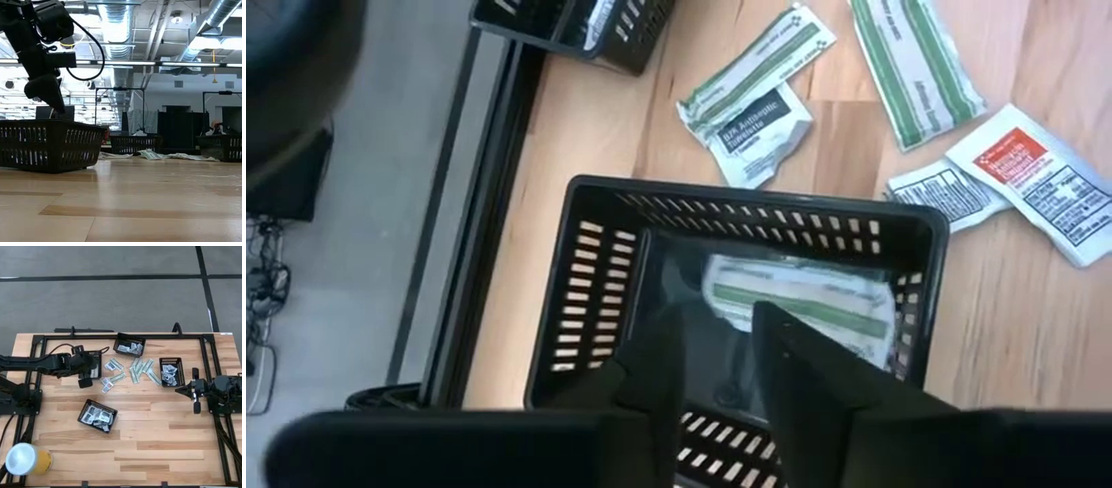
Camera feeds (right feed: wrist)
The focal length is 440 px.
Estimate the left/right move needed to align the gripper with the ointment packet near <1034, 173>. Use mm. 125 mm to the right, more or less.
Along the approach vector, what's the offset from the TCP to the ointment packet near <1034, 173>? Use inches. Approx. 2.8 in.
